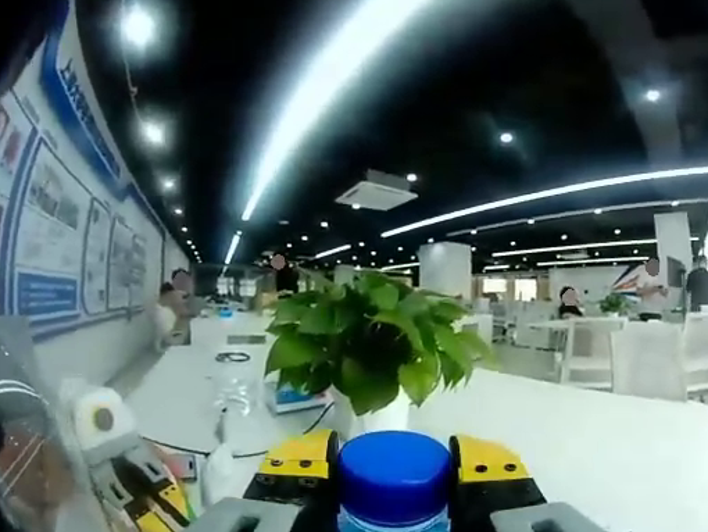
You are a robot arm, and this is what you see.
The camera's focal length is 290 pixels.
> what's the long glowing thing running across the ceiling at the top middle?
a strip light
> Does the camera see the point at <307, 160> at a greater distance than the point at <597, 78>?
yes
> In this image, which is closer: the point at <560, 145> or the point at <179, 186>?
The point at <560, 145> is the nearer one.
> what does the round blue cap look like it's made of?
plastic
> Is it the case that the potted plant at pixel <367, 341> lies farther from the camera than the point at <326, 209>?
no
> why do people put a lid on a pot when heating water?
it traps the heat so the water boils faster.
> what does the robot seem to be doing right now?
gripping a bottle
